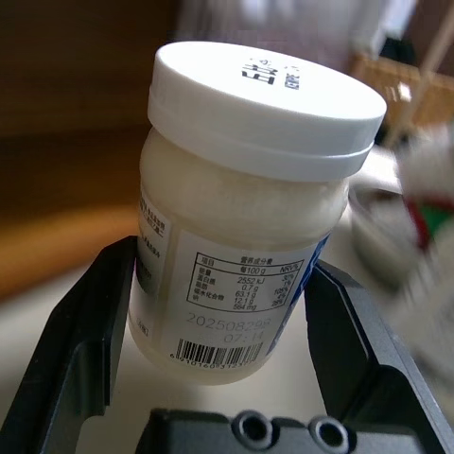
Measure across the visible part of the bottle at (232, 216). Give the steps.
True span ≈ 4.5 cm
Edges: (140, 200), (330, 233)
Apparent span = sqrt((330 - 140)^2 + (233 - 200)^2) = 193 px
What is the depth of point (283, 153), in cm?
6.9
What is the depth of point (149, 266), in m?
0.096
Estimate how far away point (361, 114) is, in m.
0.070
